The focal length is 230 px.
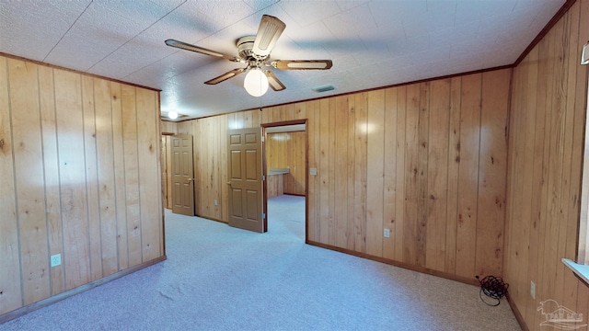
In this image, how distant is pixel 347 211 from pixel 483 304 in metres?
1.66

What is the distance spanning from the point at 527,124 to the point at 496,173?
2.17 feet

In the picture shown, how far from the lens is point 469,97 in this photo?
2.42 metres

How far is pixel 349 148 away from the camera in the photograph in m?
3.21

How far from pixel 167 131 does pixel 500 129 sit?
6.04 m

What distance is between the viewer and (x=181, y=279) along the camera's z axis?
8.48 feet

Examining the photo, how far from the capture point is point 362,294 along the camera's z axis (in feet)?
7.53

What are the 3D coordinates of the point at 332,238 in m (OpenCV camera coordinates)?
(0.58, 1.10, 3.40)

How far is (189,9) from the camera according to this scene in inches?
52.2

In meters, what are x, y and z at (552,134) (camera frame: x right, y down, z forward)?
(1.68, -0.20, 1.47)

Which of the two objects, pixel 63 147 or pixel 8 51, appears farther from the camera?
pixel 63 147

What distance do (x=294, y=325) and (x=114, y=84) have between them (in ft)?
10.4

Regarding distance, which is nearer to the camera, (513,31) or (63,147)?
(513,31)

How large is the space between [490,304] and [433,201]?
105cm

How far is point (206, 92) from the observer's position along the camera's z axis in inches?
120

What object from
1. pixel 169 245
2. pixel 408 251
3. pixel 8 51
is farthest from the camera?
pixel 169 245

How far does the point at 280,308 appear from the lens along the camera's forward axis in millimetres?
2078

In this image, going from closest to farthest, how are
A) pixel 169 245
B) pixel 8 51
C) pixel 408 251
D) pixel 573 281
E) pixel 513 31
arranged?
pixel 573 281 → pixel 513 31 → pixel 8 51 → pixel 408 251 → pixel 169 245

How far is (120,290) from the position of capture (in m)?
2.41

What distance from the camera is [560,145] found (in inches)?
53.9

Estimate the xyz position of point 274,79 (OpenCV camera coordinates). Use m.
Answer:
(-0.17, -0.72, 1.89)

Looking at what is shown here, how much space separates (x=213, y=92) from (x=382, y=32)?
2256 mm
